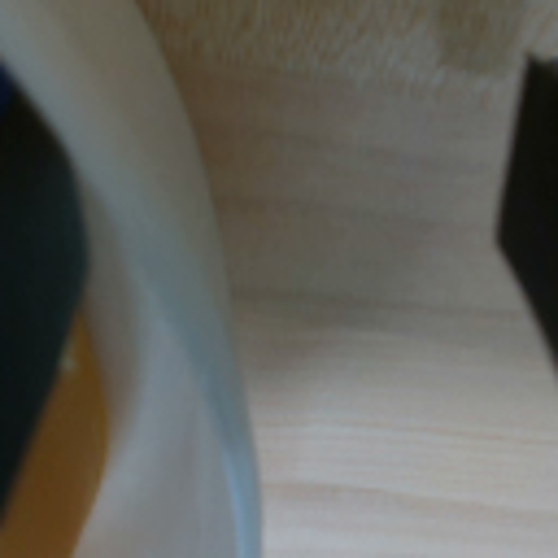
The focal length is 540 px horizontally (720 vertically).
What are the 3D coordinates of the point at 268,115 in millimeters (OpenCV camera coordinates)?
(-2, -21, 92)

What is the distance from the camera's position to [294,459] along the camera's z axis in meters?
0.129

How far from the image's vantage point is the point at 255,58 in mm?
87

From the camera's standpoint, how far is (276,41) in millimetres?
86

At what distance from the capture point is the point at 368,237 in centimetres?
10.2

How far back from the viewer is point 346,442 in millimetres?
127

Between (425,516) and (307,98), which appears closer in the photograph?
(307,98)

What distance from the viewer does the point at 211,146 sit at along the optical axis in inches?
3.69

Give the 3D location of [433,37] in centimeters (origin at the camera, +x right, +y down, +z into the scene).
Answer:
(2.4, -2.8, 8.6)

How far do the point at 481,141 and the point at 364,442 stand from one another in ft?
0.194

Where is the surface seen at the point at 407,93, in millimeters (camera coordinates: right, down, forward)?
(21, -23, 90)

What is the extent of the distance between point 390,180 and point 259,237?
0.025 metres

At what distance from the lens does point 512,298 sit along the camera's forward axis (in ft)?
0.355

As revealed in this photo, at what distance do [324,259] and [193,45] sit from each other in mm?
38

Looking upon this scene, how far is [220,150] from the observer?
0.309 feet

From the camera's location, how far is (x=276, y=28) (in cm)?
8.5

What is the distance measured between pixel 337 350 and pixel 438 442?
3.2cm

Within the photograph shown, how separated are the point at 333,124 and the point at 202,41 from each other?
2.4 centimetres

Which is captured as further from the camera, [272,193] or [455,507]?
[455,507]

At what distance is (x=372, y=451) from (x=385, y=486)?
0.010 m

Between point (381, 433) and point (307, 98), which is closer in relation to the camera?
point (307, 98)
